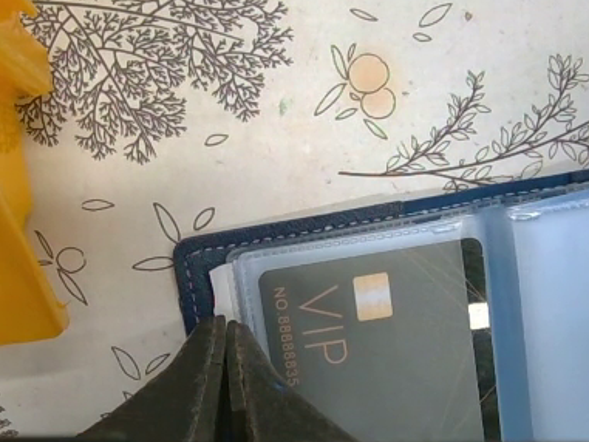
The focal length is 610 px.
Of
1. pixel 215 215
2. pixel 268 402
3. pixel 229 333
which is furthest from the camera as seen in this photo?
pixel 215 215

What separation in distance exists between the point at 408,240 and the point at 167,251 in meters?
0.06

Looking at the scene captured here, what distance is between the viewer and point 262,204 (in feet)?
0.50

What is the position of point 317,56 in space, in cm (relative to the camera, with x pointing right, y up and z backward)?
(0.5, 4.0, -15.2)

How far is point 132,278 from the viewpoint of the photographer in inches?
5.78

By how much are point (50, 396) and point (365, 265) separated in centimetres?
8.5

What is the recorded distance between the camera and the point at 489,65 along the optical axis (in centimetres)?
16.0

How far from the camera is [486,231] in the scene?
0.495 feet

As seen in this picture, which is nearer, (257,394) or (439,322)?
(257,394)

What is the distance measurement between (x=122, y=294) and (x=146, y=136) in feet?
0.13

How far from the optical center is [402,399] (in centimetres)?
14.9

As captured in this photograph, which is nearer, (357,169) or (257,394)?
(257,394)

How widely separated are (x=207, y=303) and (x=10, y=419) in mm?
58

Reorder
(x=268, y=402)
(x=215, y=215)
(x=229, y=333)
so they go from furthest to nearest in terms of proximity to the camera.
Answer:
1. (x=215, y=215)
2. (x=229, y=333)
3. (x=268, y=402)

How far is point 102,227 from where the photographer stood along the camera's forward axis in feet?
0.47

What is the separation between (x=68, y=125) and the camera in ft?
0.47

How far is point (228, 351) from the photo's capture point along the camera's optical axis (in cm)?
11.7

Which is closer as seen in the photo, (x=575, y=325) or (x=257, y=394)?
(x=257, y=394)

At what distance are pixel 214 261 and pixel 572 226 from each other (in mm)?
87

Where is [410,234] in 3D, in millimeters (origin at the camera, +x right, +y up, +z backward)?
(27, -3, -149)

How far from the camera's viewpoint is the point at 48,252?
0.468ft

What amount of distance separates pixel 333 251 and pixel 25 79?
7.7 centimetres

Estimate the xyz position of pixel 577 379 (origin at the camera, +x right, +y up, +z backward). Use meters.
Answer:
(0.070, -0.040, -0.156)
